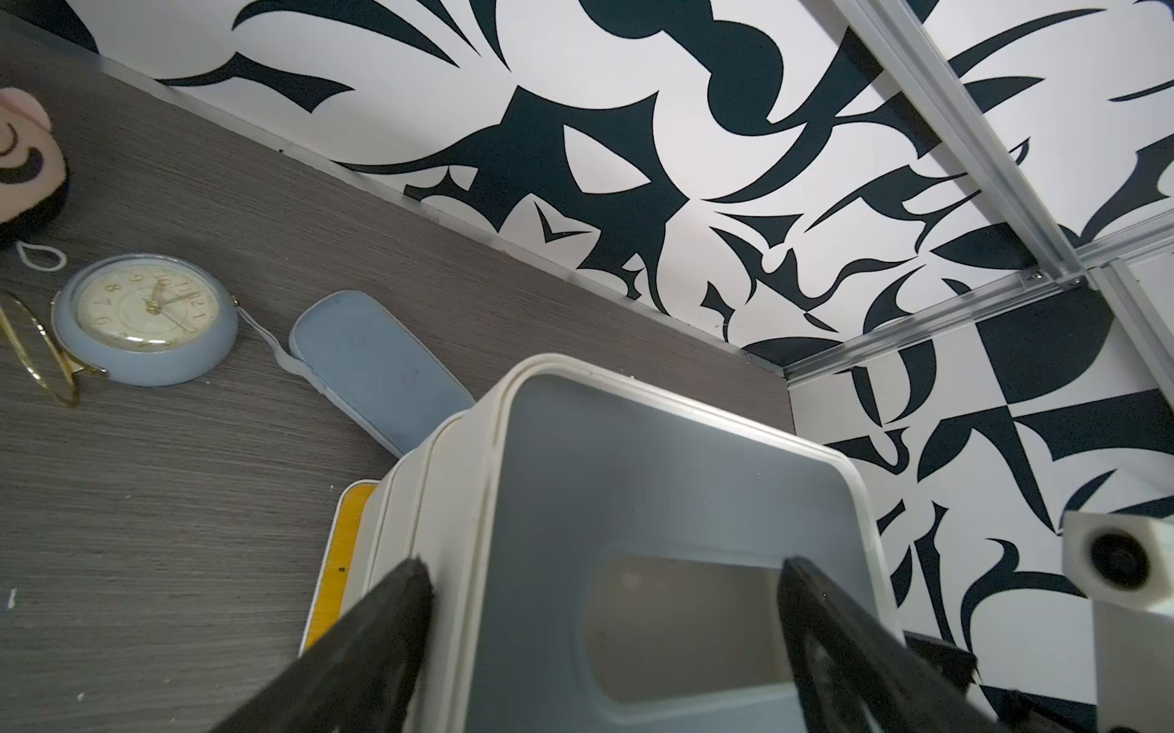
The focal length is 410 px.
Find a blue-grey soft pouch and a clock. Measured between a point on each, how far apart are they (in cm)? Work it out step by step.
Blue-grey soft pouch: at (361, 357), depth ≈ 35.7 cm
Clock: at (144, 316), depth ≈ 27.7 cm
Gap across the image ≈ 10.4 cm
Depth gap = 35.7 - 27.7 = 8.0 cm
Total distance = √(gap across the image² + depth gap²) = √(10.4² + 8.0²) = 13.1 cm
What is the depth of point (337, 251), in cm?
41.4
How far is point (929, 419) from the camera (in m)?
0.67
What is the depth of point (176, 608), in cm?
27.6
